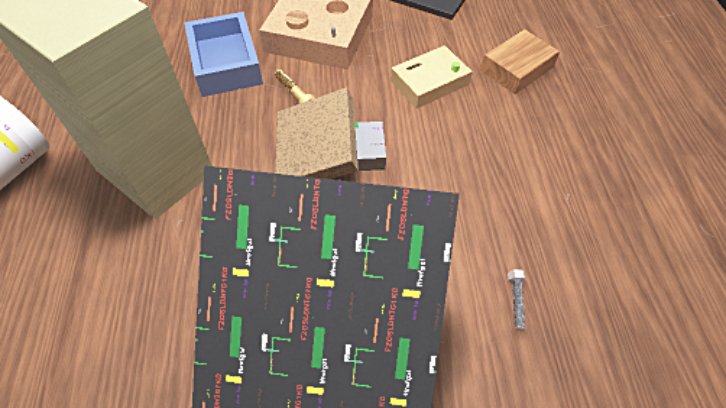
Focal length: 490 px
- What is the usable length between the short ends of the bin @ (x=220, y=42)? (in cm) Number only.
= 7
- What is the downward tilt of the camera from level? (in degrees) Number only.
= 56
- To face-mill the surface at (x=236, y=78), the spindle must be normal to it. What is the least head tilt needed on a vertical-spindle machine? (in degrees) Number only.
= 90
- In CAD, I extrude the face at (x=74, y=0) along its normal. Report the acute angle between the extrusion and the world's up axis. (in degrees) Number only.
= 0
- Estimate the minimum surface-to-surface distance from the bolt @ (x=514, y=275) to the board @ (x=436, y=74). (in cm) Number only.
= 20
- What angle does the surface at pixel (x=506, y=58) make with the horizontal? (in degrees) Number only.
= 2
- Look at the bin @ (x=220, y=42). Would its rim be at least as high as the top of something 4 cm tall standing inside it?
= no
